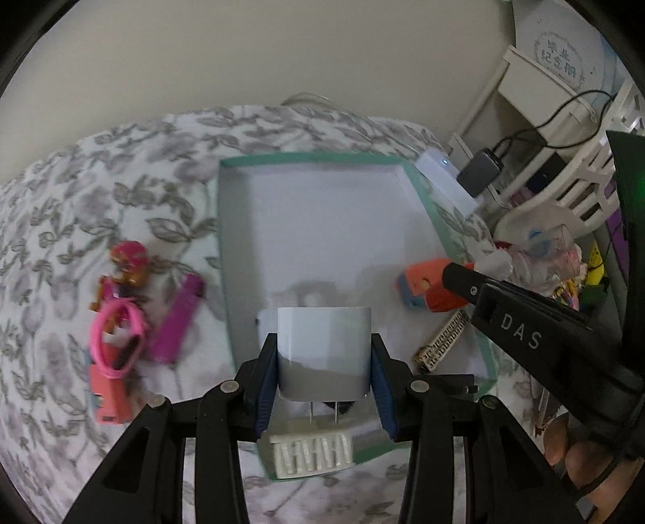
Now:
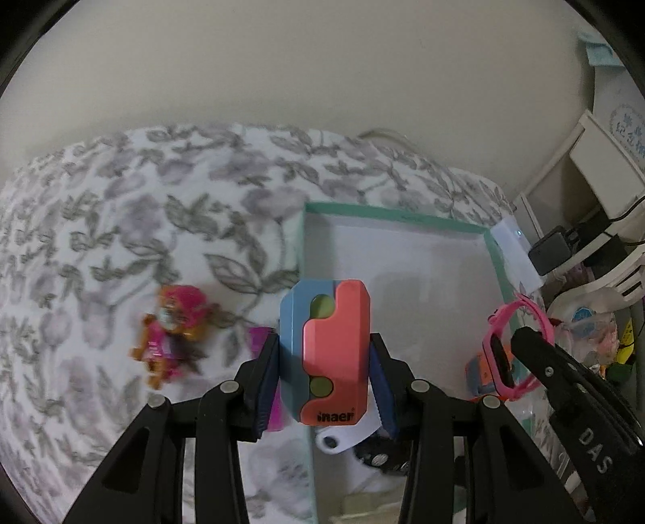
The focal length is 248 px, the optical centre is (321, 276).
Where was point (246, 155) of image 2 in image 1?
[177, 137]
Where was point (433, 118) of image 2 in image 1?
[348, 76]
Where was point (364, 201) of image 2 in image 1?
[280, 154]
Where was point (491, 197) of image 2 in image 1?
[417, 137]
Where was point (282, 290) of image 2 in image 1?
[207, 233]
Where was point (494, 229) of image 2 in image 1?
[418, 163]
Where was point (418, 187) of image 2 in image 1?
[334, 136]
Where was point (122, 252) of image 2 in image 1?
[81, 236]
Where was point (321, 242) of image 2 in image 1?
[239, 190]
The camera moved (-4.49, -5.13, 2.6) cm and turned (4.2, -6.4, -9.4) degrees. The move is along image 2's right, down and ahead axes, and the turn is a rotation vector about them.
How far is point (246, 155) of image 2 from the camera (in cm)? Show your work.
Match in image 1: (177, 137)
Lens distortion: too large to triangulate
Depth by eye ≈ 27.4 cm
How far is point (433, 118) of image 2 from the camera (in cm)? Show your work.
Match in image 1: (348, 76)
Lens distortion: too large to triangulate
Depth by eye ≈ 31.3 cm
